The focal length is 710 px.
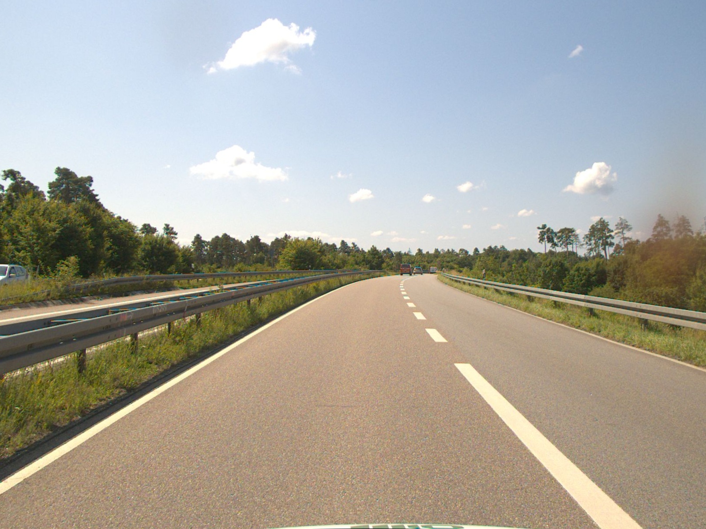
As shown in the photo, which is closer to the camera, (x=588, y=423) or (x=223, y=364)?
(x=588, y=423)

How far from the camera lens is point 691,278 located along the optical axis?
237ft

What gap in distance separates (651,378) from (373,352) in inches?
181

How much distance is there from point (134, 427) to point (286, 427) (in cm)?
139

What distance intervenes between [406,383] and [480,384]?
3.17 feet

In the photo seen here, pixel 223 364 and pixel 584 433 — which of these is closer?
pixel 584 433

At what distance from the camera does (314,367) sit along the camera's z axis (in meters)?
10.6

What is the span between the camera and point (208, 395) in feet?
27.0

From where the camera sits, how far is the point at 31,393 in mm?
7033

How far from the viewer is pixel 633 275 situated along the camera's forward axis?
7899 centimetres

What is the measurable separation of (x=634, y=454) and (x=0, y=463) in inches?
194

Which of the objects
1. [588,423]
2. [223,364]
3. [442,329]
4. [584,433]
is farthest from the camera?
[442,329]

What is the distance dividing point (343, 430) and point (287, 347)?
642 cm

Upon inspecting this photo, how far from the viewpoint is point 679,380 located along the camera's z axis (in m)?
9.83

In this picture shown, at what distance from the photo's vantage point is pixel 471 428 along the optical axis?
22.0ft

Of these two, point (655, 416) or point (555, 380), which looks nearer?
point (655, 416)

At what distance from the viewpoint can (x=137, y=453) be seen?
18.7ft

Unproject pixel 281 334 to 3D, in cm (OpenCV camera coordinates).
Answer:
(-153, 143, 1531)

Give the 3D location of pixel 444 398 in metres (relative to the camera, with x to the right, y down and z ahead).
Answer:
(1.06, 1.48, 8.23)

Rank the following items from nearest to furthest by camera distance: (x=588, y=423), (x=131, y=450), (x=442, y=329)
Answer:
(x=131, y=450) < (x=588, y=423) < (x=442, y=329)

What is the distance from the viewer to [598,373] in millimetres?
10380

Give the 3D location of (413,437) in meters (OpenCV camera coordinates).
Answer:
(0.54, 1.48, 6.39)

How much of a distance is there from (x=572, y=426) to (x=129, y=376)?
5383 mm
